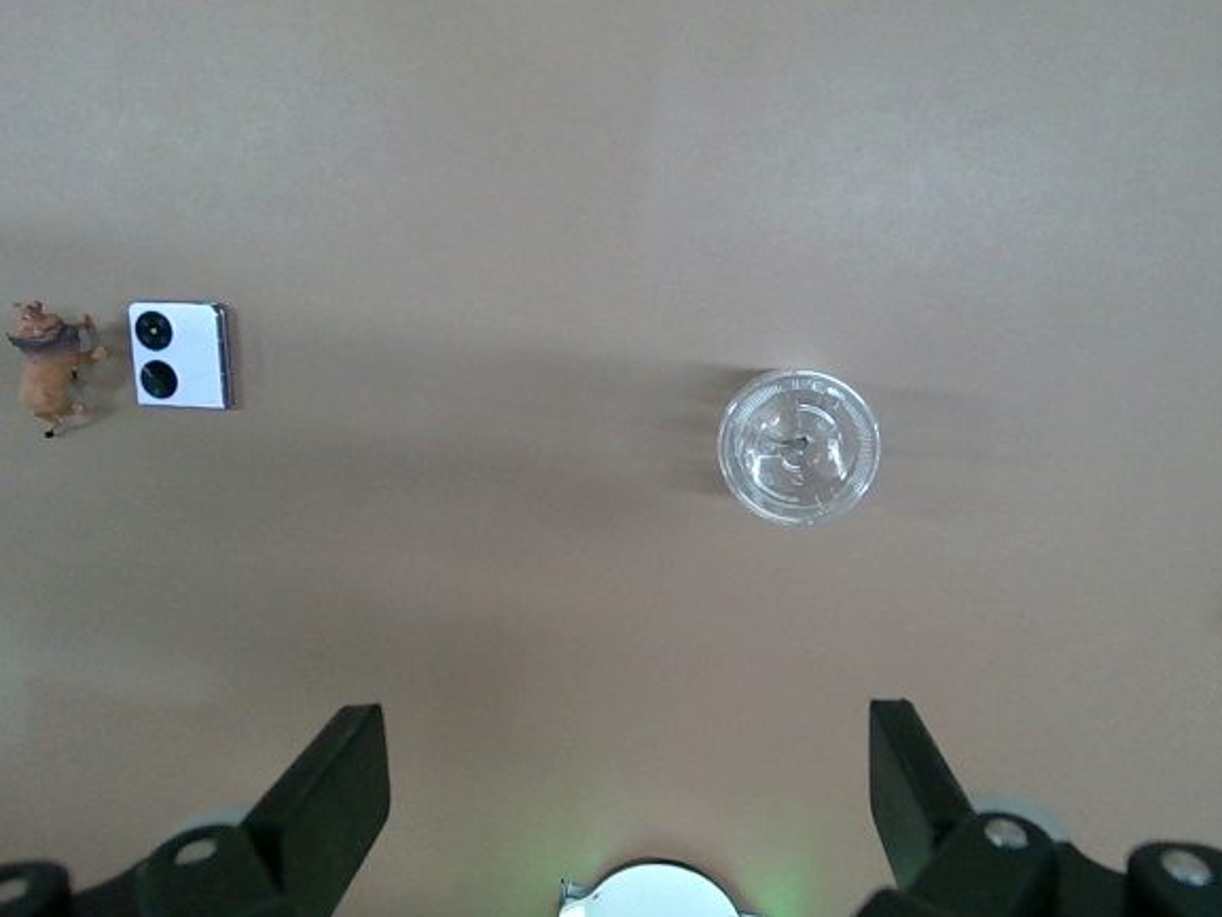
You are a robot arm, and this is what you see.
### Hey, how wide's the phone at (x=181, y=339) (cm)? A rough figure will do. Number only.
8

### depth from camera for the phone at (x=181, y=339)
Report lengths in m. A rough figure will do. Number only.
0.65

